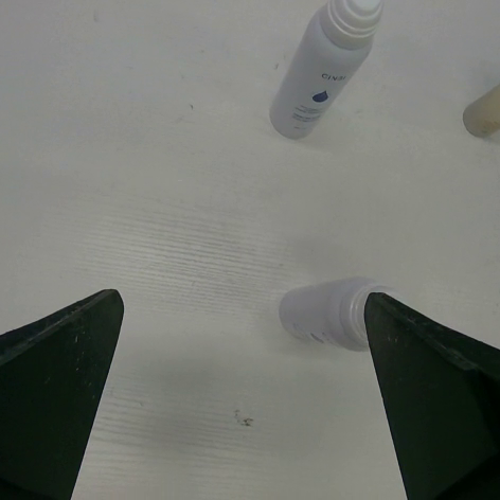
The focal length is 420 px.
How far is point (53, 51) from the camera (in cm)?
34.7
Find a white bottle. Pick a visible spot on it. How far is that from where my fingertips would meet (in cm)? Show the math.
Where the fingertips would meet: pixel (243, 300), depth ≈ 14.9 cm
White bottle: pixel (337, 41), depth ≈ 24.4 cm
Forward = object depth − fingertip depth = 24.4 − 14.9 = 9.5 cm
Right of the fingertips ≈ 5.2 cm
Down from the fingertips ≈ -14.2 cm
Distance = √(forward² + right² + down²) = √(9.5² + 5.2² + (-14.2)²) = 17.9 cm
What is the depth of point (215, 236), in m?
0.347
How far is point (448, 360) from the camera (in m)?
0.088
